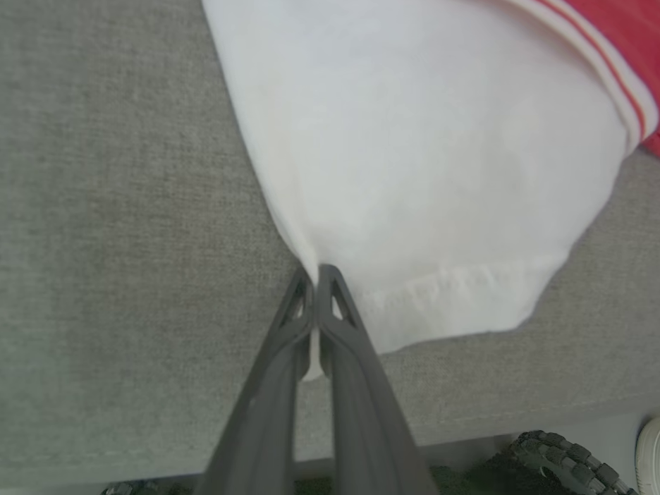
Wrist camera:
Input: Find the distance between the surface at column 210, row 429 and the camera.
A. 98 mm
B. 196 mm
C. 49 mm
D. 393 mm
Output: A
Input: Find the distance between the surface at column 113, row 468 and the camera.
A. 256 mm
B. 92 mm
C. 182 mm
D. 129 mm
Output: B
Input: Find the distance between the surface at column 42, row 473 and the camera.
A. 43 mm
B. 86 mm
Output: B
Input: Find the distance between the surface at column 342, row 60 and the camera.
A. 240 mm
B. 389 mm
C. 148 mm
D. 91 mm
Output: D
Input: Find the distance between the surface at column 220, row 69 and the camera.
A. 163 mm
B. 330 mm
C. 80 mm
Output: C
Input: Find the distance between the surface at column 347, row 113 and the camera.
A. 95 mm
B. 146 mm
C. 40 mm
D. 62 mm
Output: A
